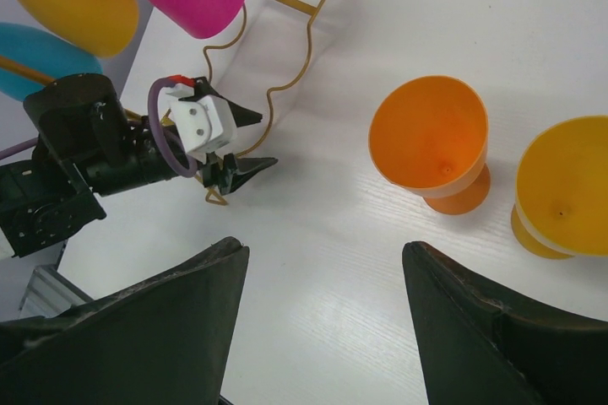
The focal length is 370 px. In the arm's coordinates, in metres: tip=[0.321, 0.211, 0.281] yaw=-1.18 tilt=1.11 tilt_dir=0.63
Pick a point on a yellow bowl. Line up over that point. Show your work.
Yellow bowl: pixel (602, 175)
Where the gripper would land: (436, 261)
Gap right in the picture: about 0.134 m
Gap up in the picture: about 0.056 m
Picture right, in the arm's axes = (cos(yaw), sin(yaw)) = (cos(-1.18), sin(-1.18)) = (0.381, -0.925)
Picture up, in the arm's axes = (-sin(yaw), cos(yaw)) = (0.925, 0.381)
Move = gap right * picture right + gap up * picture up = 0.134 * (0.381, -0.925) + 0.056 * (0.925, 0.381) = (0.103, -0.103) m
Target = tip + move = (0.321, 0.211) + (0.103, -0.103) = (0.424, 0.108) m
Distance to move = sqrt(0.103^2 + (-0.103)^2) = 0.146 m
Lined up already (within 0.02 m)? 0.146 >= 0.02, so no
